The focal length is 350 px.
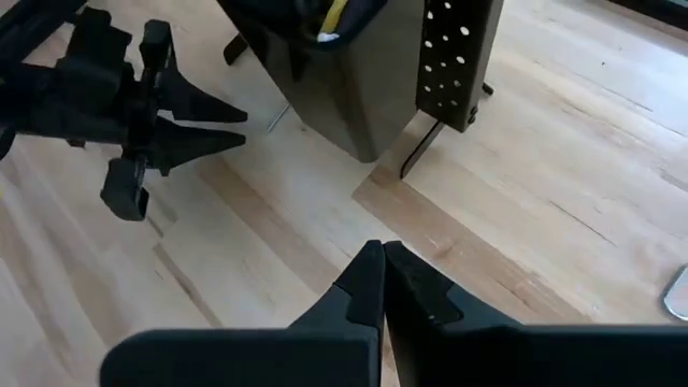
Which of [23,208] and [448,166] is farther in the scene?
[23,208]

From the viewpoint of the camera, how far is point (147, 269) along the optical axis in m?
0.352

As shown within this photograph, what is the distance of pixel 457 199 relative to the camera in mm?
311

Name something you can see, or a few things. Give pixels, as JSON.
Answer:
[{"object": "silver wrench", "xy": [678, 290]}, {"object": "small black bin", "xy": [355, 74]}]

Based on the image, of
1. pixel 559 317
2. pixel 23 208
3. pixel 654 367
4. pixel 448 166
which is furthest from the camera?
pixel 23 208

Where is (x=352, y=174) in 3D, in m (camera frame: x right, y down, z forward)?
(0.001, -0.020, 0.340)

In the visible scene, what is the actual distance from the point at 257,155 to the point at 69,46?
175 millimetres

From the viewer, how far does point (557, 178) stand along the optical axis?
0.983 feet

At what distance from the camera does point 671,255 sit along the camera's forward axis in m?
0.264

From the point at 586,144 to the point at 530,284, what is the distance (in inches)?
5.32

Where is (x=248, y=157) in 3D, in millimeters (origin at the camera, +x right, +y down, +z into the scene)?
(-108, -41, 370)

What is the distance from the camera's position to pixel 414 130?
13.45 inches

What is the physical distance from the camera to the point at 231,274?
1.091 ft

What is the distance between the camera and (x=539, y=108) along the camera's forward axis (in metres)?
0.324

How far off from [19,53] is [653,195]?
30.82 inches

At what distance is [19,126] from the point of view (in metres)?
0.253

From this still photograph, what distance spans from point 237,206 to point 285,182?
0.056 meters

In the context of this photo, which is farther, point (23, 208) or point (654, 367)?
point (23, 208)
